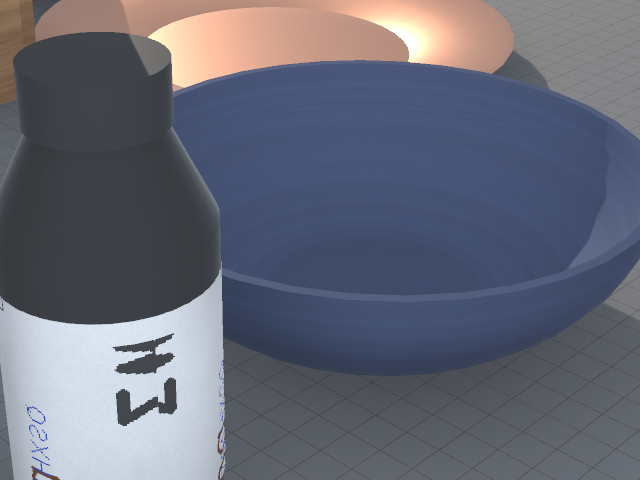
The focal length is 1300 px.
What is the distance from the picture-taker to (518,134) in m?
0.423

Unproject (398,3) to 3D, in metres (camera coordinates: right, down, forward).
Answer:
(0.037, -0.110, 0.608)

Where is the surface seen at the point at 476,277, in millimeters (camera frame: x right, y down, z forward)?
(47, 11, 395)

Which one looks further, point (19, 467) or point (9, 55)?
point (9, 55)

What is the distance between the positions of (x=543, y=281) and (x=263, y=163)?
14.4cm

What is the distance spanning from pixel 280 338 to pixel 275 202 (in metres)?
0.114

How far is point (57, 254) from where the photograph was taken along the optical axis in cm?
24.5

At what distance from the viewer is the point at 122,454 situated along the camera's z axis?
265mm

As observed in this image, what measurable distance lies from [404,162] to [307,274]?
6.3 cm

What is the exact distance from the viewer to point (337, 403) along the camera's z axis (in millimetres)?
343

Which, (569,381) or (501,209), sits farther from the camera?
(501,209)

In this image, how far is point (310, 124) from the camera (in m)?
0.436

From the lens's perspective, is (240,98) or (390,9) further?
(390,9)

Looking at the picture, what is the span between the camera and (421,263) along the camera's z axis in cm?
40.2

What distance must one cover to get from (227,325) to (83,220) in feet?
0.275

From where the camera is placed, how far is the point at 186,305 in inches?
10.14

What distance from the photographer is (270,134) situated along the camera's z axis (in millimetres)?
431
